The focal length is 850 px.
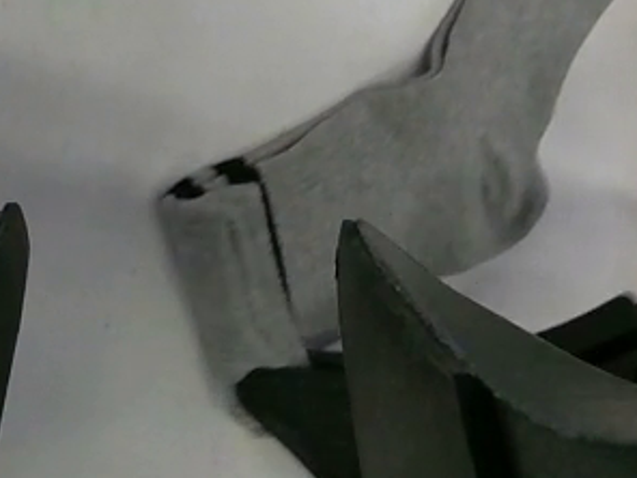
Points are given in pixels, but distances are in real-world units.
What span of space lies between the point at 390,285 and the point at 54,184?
0.433ft

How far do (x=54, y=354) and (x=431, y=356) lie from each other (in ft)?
0.544

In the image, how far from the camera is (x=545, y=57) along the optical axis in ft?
1.131

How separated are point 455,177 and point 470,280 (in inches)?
2.02

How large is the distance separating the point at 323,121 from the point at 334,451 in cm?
10.1

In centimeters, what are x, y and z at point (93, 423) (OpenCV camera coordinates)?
(-6.6, 5.4, 24.8)

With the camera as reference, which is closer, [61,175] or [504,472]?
[504,472]

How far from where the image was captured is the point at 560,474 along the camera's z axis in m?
0.058

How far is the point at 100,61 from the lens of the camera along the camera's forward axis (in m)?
0.214

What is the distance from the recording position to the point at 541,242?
0.385 meters

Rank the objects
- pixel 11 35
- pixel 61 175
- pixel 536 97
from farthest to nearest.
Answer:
pixel 536 97
pixel 61 175
pixel 11 35

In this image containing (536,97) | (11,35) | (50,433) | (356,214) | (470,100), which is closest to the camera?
(11,35)

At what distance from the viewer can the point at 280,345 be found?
0.260 meters

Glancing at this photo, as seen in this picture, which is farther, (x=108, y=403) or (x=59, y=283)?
(x=108, y=403)

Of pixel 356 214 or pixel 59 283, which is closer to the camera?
pixel 59 283

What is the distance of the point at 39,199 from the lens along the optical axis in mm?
214

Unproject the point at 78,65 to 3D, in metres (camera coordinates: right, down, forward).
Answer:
(-0.062, -0.045, 0.210)

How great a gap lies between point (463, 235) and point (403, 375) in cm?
24.0

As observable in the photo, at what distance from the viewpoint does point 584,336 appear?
10.40 inches

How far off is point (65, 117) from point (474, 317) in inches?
5.67

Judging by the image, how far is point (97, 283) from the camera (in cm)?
23.4

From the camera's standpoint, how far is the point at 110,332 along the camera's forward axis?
9.55 inches

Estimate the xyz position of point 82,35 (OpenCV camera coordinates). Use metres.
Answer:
(-0.061, -0.052, 0.208)
